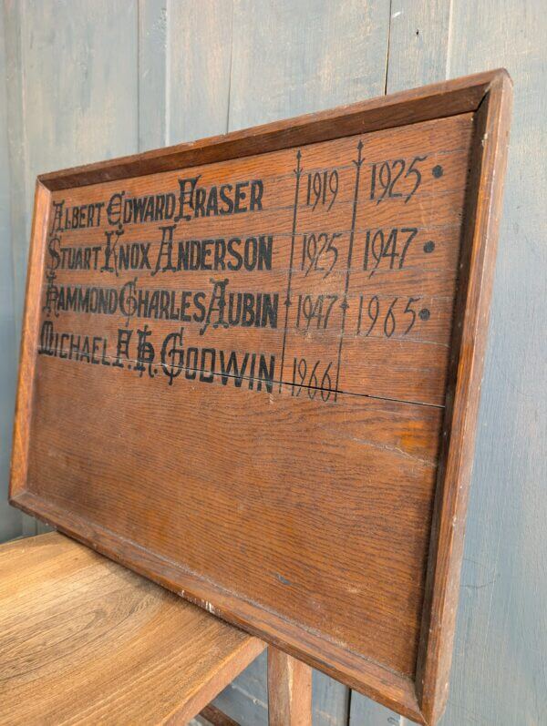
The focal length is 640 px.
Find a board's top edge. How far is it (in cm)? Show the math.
Location: (285, 130)
Opposite edges: (41, 185), (511, 83)
Apparent span = √((511 - 41)² + (185 - 83)²) = 481 px
Actual span ≈ 49.0 cm
Depth = focal length · actual span / apparent span = 640 · 49.0 / 481 = 65.2 cm
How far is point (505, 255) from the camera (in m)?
0.734
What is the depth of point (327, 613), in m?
0.599
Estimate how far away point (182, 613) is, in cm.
69.6
